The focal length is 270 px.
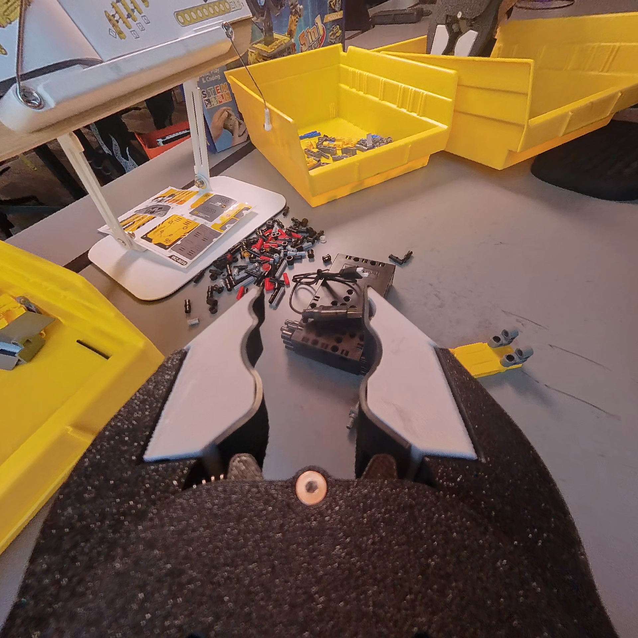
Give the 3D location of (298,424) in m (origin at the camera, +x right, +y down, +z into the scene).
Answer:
(-0.015, 0.076, 0.193)

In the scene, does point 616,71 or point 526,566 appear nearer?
point 526,566

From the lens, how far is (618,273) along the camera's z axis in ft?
0.794

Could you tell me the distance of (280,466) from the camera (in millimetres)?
178

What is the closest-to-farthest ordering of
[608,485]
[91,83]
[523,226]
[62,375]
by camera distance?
[608,485] → [91,83] → [62,375] → [523,226]

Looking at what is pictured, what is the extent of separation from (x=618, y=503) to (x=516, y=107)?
1.142ft

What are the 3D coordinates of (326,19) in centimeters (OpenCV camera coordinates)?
(1.3, -52.5, 46.8)

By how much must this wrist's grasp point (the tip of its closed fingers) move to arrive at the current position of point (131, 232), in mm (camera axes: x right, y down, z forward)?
(-223, -88, 164)

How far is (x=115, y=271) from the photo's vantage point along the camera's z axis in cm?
31.1

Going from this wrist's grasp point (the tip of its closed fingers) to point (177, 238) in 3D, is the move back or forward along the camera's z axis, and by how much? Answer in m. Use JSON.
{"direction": "forward", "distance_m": 0.171}

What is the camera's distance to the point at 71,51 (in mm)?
170

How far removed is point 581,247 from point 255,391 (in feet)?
1.148

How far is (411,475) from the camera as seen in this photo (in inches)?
2.62

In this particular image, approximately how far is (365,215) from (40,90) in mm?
284

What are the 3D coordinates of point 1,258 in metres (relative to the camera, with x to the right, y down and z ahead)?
(-0.237, -0.045, 0.200)

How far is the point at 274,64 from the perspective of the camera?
0.438 metres

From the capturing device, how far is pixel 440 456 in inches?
2.44

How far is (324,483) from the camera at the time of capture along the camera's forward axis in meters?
0.055

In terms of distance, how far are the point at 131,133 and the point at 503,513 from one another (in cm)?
264.3

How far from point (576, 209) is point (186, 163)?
57.9 cm

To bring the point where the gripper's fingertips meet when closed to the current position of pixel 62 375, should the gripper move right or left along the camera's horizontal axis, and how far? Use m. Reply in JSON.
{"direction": "left", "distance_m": 0.223}

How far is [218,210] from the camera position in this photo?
35.1 centimetres

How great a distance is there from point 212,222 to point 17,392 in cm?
24.8

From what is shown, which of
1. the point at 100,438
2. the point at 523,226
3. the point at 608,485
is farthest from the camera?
the point at 523,226

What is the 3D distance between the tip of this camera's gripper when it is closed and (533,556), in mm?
125

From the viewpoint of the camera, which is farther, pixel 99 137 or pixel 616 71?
pixel 99 137

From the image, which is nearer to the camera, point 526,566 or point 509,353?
point 526,566
